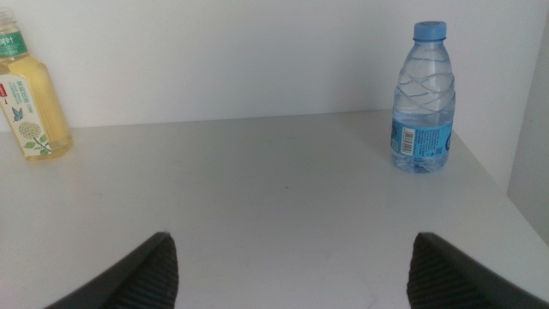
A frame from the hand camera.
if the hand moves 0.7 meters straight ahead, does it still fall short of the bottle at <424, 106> Nope
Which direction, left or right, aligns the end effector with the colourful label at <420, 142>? Pretty sure it's right.
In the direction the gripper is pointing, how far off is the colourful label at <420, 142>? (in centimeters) Around 30.2 centimeters to go.
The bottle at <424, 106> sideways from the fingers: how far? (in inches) My estimate is 5.9 inches right.
